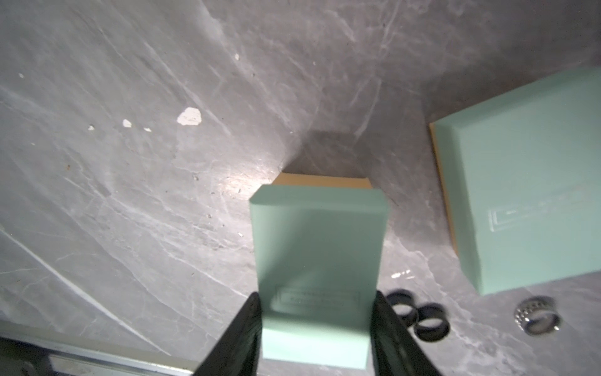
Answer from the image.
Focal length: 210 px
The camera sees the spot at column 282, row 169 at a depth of 12 cm.
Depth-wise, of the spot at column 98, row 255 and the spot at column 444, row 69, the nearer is the spot at column 444, row 69.
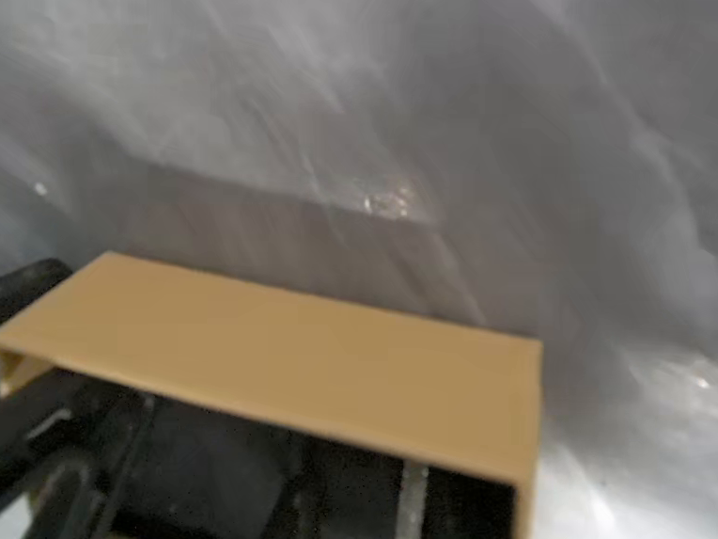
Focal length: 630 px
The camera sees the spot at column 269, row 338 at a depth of 10 cm.
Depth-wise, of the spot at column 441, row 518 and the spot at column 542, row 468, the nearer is the spot at column 441, row 518.
